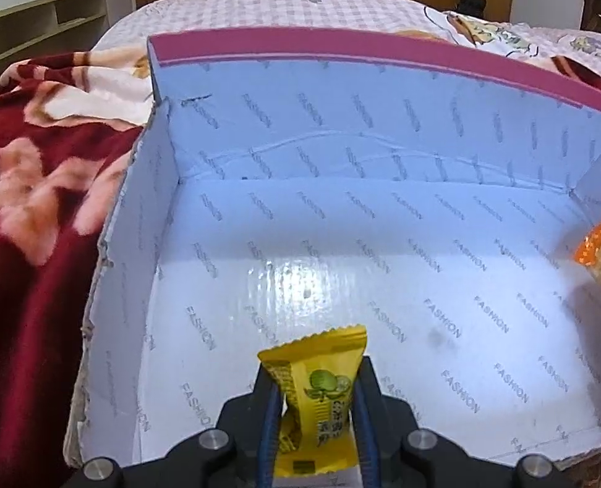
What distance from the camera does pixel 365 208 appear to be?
8.23 inches

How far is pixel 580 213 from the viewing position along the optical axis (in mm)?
216

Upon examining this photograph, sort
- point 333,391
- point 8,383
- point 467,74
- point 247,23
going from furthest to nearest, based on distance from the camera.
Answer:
point 247,23
point 467,74
point 8,383
point 333,391

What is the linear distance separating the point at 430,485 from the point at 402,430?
1.9 centimetres

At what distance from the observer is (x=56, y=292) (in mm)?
155

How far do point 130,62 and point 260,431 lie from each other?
1.984 ft

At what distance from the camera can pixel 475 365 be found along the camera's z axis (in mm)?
145

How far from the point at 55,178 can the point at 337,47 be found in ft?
0.737

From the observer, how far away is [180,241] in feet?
0.621

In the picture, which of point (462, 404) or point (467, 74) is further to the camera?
point (467, 74)

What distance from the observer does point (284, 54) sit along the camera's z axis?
0.524ft

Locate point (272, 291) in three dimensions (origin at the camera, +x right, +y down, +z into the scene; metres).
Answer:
(-0.013, 0.022, 0.172)

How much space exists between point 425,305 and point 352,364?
0.077 meters

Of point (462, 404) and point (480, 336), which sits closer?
point (462, 404)

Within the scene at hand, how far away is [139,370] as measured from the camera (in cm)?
14.0

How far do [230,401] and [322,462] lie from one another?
0.118ft

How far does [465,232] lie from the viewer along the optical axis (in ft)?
0.658

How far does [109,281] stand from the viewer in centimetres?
12.4

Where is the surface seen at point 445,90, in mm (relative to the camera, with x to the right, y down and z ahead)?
(75, -82, 178)

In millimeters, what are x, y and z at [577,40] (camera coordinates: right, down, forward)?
(1051, -815, 1014)

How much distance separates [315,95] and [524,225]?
5.80 inches

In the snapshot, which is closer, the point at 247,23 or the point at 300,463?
the point at 300,463

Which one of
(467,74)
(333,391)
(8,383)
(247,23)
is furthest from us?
(247,23)
